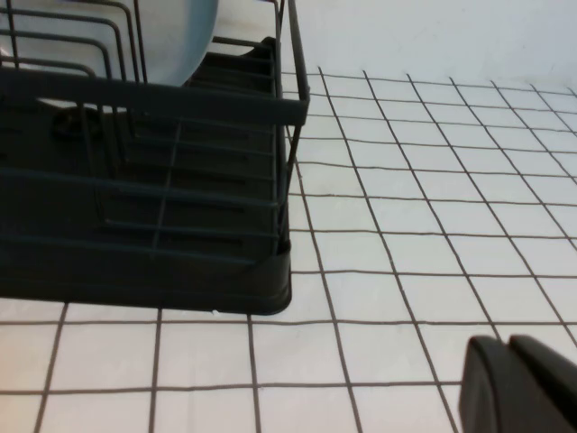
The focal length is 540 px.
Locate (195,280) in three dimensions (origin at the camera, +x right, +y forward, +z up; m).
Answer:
(-0.050, 0.319, -0.034)

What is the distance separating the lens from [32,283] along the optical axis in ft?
1.02

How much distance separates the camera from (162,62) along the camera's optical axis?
0.44 m

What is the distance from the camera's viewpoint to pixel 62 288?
31.2 cm

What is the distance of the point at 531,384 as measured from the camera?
0.09 meters

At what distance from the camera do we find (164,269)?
0.32m

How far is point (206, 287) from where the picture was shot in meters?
0.32

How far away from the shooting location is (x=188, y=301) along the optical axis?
32.1 centimetres

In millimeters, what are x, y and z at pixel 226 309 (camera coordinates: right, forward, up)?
(-33, 326, -52)

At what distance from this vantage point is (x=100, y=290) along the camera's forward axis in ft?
1.03

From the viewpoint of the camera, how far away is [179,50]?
0.44 m

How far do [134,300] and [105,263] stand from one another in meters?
0.03

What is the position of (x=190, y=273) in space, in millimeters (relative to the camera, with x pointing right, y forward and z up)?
(-53, 319, -30)

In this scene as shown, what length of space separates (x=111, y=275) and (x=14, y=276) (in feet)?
0.17
